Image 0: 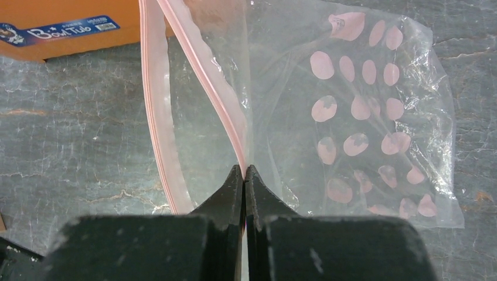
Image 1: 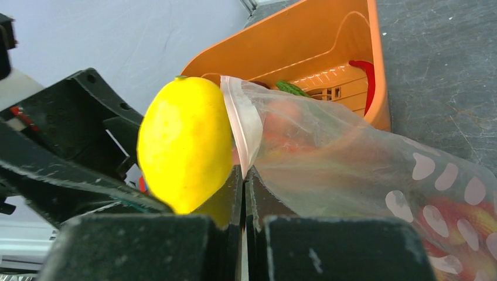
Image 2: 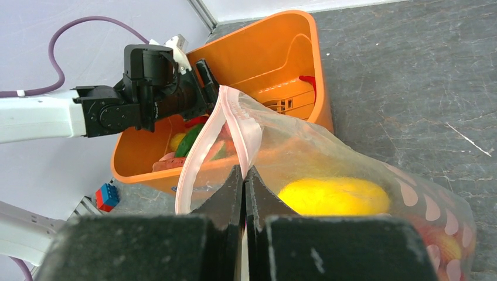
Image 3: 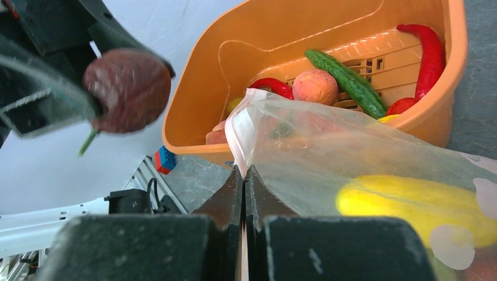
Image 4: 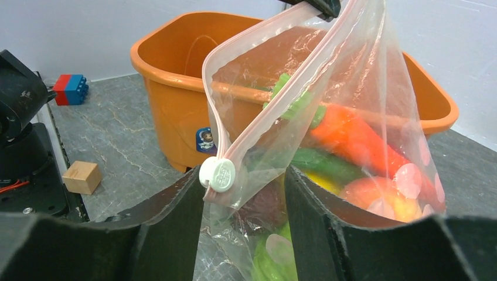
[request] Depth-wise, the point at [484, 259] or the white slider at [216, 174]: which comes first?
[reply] The point at [484, 259].
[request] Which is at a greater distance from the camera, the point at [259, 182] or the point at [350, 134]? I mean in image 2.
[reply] The point at [350, 134] is farther.
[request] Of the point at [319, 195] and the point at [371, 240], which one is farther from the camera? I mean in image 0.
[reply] The point at [319, 195].
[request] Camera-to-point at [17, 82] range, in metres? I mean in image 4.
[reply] 0.271 metres.
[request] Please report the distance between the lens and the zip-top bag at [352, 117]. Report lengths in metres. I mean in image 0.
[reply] 0.311 metres or so.
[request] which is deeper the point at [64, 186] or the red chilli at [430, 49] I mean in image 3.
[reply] The point at [64, 186] is further away.
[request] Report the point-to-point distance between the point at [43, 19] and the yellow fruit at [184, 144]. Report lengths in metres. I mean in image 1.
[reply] About 0.646 metres apart.
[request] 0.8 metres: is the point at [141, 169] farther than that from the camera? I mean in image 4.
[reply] No.
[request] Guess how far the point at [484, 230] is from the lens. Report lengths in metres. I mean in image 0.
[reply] Close to 0.290 metres.
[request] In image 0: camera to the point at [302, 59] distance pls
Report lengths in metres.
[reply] Roughly 0.322 metres.
